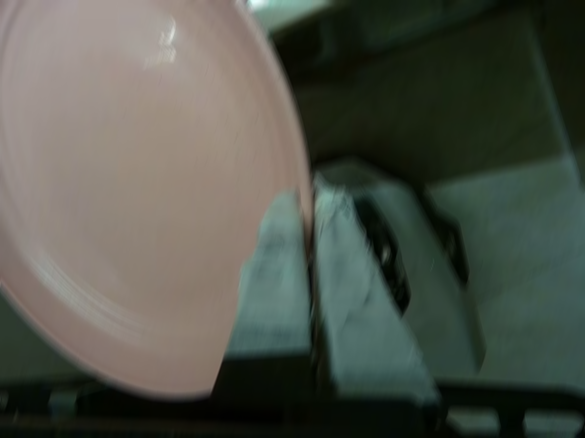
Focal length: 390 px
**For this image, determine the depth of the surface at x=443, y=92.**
approximately 1.045 m

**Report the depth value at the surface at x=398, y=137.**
approximately 1.130 m

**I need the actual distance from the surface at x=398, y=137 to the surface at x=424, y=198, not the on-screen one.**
approximately 0.234 m

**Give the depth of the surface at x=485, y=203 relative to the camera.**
approximately 1.112 m

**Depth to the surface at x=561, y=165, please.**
approximately 1.014 m

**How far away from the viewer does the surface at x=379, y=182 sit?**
approximately 0.937 m

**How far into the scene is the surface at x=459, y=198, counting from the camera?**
approximately 1.132 m

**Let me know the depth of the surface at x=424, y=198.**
approximately 0.983 m

